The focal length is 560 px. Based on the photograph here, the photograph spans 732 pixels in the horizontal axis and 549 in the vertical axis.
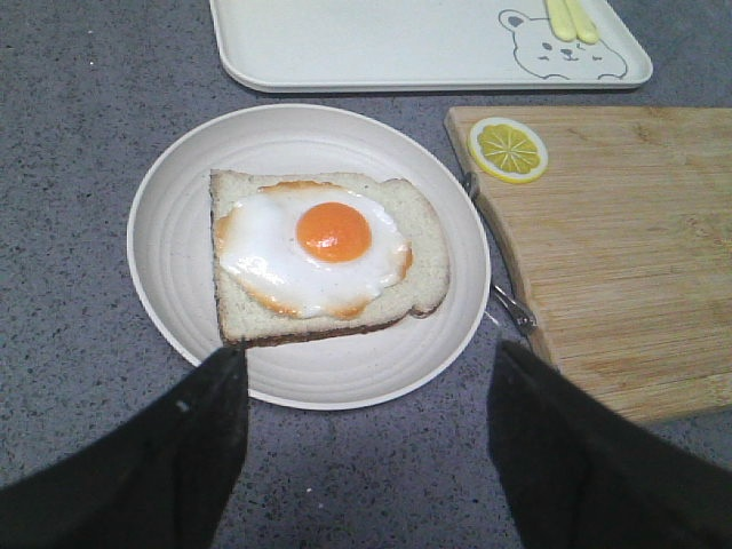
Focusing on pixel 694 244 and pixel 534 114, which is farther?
pixel 534 114

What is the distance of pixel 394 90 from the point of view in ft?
1.389

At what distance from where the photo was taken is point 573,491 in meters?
0.081

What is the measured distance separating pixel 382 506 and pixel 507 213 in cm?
19.5

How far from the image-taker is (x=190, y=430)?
0.273 ft

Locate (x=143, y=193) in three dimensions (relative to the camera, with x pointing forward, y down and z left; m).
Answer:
(0.297, -0.029, 0.118)

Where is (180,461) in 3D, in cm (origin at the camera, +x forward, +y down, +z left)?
(8.1, 3.0, 2.7)

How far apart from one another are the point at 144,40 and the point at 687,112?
43.0 centimetres

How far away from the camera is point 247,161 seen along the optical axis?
348 millimetres

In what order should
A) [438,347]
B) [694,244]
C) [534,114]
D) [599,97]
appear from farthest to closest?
[599,97] > [534,114] > [694,244] > [438,347]

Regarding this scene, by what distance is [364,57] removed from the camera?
1.456 feet

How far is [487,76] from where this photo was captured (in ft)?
1.524

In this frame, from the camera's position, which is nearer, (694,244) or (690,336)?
(690,336)

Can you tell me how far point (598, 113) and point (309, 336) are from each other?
0.302 meters

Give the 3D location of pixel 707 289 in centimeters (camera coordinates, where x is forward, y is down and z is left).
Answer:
(36.6, 2.6, -22.0)

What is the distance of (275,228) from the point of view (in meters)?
0.304

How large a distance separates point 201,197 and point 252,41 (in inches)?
6.20

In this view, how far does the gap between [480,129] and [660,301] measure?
0.534ft

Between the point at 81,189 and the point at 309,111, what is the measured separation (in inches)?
5.59

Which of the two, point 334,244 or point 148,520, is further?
point 334,244

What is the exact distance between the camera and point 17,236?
29.8 cm

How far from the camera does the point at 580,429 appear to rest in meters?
0.080

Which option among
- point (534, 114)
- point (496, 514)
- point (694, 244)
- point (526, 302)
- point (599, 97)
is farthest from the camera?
point (599, 97)
